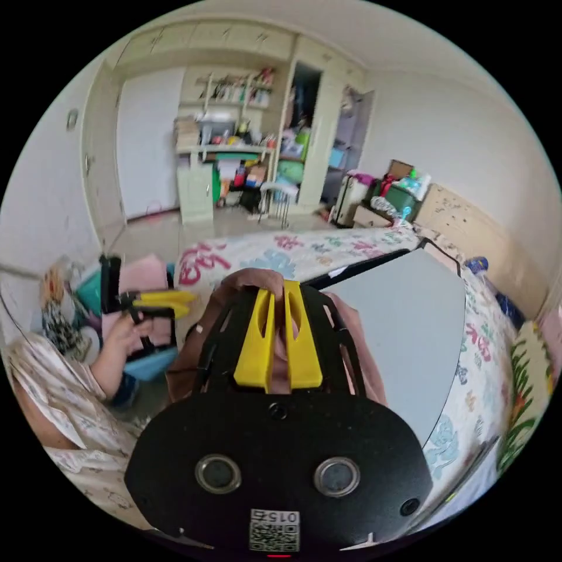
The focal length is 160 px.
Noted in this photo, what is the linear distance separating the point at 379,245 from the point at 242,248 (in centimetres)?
113.0

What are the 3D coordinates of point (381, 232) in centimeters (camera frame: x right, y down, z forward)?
(113.3, -60.1, 160.3)

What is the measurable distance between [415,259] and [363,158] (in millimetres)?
3443

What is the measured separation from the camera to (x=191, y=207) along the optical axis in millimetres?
2788

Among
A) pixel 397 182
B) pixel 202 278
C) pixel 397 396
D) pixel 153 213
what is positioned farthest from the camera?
pixel 153 213

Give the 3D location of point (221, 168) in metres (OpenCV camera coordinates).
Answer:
(-1.239, -2.454, 2.824)

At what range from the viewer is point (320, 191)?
3.714m

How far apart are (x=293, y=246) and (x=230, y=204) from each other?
336.7cm

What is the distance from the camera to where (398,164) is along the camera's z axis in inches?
92.43

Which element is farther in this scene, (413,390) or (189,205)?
(189,205)

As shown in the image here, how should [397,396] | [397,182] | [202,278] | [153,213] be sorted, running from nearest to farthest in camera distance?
[397,396] → [202,278] → [397,182] → [153,213]

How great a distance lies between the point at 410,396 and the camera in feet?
1.137

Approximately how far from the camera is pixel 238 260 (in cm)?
76.1

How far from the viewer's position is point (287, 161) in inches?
119.12

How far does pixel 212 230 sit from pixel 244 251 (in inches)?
91.40

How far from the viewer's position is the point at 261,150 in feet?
8.651

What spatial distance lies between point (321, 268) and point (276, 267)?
0.219m

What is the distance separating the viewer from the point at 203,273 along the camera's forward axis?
2.151 feet

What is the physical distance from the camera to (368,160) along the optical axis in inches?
113.56

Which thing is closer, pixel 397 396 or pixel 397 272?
pixel 397 396

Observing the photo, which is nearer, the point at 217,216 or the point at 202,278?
the point at 202,278

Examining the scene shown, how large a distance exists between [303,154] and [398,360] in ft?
13.300

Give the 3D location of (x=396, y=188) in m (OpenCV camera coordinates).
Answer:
(2.055, -1.732, 2.214)
